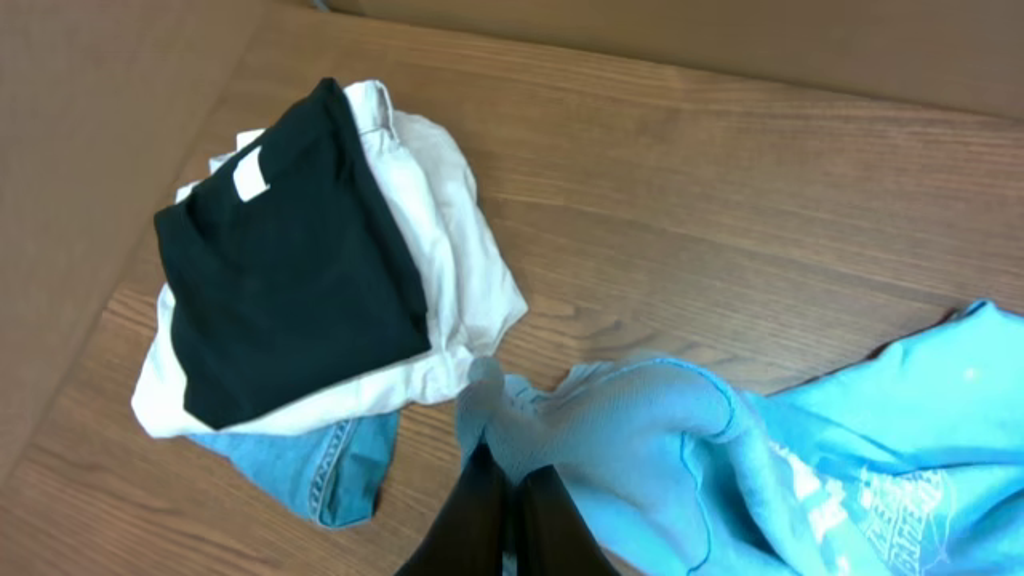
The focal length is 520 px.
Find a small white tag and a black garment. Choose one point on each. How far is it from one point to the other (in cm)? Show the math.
Small white tag: at (250, 184), depth ≈ 37.7 cm
Black garment: at (293, 277), depth ≈ 37.1 cm
Difference in the image plane ≈ 7.6 cm
Depth difference = 37.7 − 37.1 = 0.6 cm
Total distance = √(difference in the image plane² + depth difference²) = √(7.6² + 0.6²) = 7.6 cm
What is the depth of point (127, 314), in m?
0.532
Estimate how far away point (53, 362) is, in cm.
50.9
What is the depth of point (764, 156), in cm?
45.0
